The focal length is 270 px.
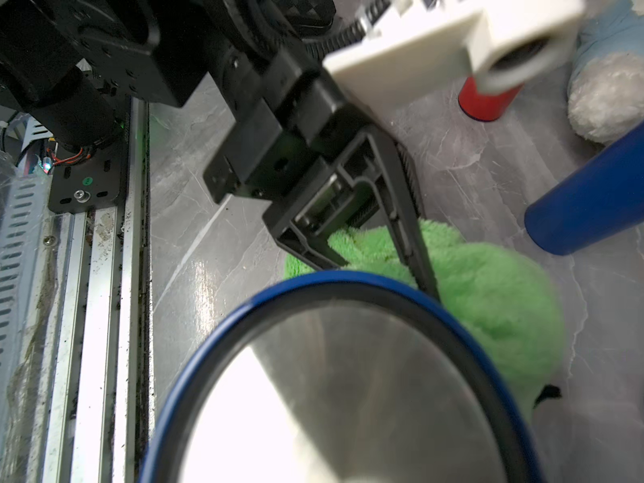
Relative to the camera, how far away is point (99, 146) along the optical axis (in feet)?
1.028

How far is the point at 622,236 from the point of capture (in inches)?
11.72

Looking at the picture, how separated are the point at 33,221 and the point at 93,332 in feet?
0.444

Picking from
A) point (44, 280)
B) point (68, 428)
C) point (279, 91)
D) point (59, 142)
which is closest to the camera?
point (279, 91)

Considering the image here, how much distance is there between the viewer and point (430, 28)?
0.093 meters

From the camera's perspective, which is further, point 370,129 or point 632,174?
point 632,174

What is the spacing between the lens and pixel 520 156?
0.338 meters

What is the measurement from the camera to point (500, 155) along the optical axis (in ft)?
1.107

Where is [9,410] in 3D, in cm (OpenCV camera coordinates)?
(-25.7, 12.9, 23.5)

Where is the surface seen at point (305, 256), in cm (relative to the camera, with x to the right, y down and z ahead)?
(-0.7, 0.6, 13.2)

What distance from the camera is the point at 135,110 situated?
0.349m

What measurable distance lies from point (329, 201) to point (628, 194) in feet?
0.759

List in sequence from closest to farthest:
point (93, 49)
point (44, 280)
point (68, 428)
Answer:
point (93, 49) < point (68, 428) < point (44, 280)

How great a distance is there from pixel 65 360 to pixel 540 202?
1.569 feet

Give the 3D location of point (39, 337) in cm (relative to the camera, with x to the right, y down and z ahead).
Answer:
(-25.4, 8.0, 25.4)

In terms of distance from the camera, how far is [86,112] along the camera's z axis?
288 mm

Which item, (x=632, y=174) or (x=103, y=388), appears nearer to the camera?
(x=632, y=174)

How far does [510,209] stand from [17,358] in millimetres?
507

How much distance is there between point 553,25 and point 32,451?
0.403m

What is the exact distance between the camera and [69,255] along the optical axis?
11.05 inches

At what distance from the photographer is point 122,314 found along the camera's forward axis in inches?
10.34

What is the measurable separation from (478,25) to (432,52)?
0.016 meters

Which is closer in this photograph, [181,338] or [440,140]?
[181,338]
